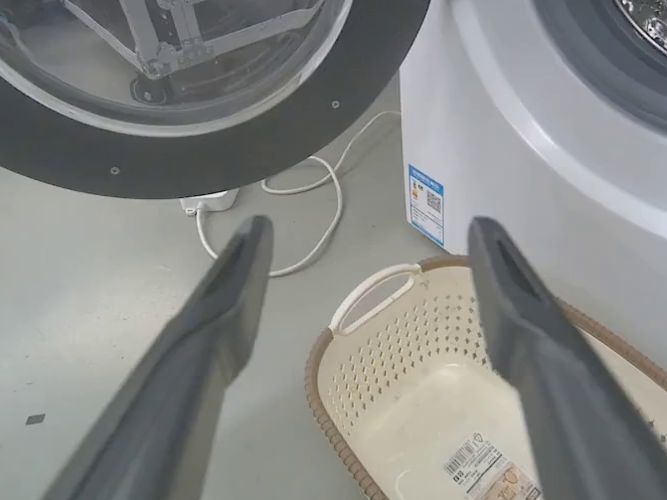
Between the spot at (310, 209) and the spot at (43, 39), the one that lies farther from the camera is the spot at (310, 209).
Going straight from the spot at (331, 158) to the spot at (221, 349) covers 88.9 cm.
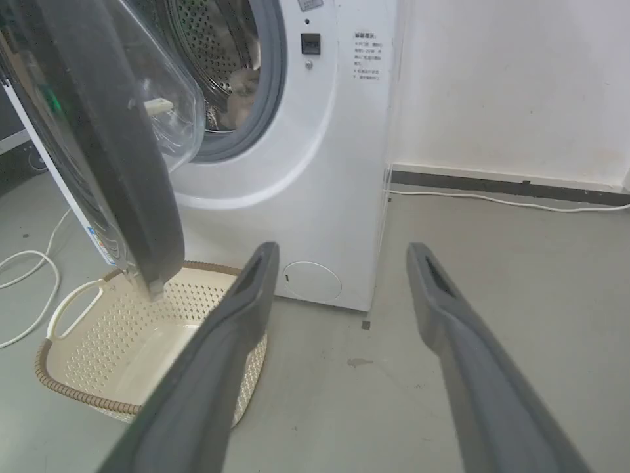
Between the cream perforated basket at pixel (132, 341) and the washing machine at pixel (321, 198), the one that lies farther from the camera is the cream perforated basket.
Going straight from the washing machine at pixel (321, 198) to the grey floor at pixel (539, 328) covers 50.9 cm.
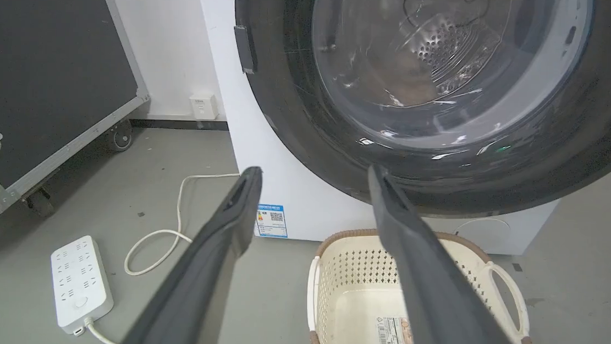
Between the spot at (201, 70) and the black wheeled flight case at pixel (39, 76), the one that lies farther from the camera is the spot at (201, 70).
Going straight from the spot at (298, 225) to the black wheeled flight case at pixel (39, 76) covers 79.7 cm.
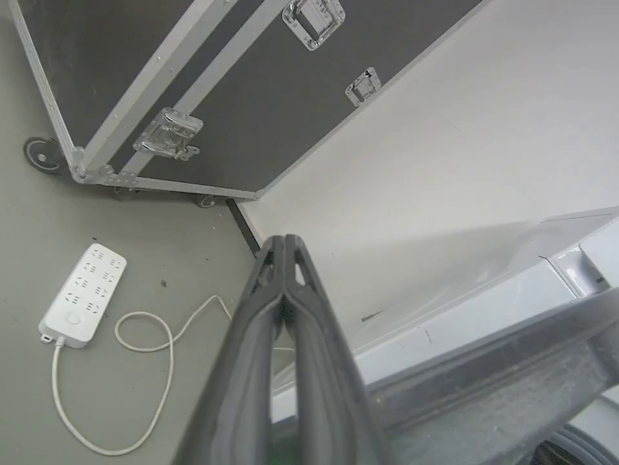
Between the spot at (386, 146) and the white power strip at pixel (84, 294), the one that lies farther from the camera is the spot at (386, 146).
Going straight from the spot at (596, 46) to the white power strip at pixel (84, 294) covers 145.9 cm.
